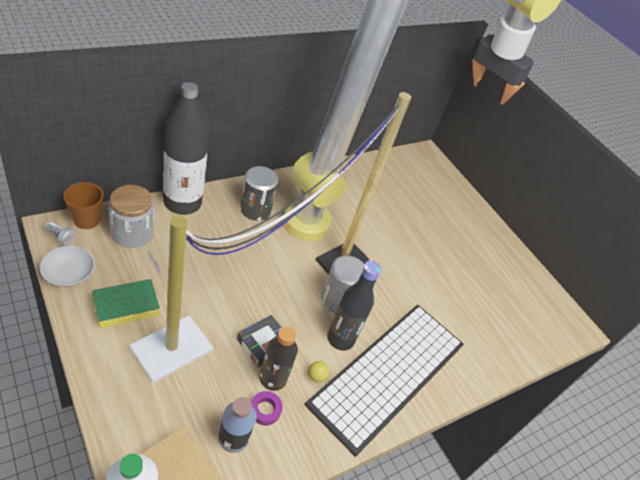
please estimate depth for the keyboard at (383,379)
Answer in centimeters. approx. 111.9 centimetres
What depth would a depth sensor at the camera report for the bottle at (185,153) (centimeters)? approx. 117.8 centimetres
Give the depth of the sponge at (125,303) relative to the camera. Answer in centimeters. approx. 109.3 centimetres
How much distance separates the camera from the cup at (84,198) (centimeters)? approx. 123.0 centimetres
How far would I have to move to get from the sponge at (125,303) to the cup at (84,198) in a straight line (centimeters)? approx. 28.2 centimetres
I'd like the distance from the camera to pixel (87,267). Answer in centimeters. approx. 115.3 centimetres
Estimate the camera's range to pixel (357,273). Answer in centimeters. approx. 116.0 centimetres
